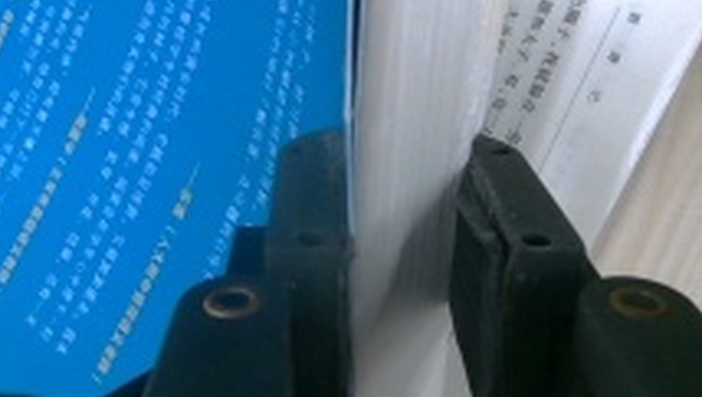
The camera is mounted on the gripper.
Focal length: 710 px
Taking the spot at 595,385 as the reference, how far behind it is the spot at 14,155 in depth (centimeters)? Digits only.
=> 14.6
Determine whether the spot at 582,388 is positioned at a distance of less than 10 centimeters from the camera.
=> Yes
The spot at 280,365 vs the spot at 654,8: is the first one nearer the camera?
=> Yes
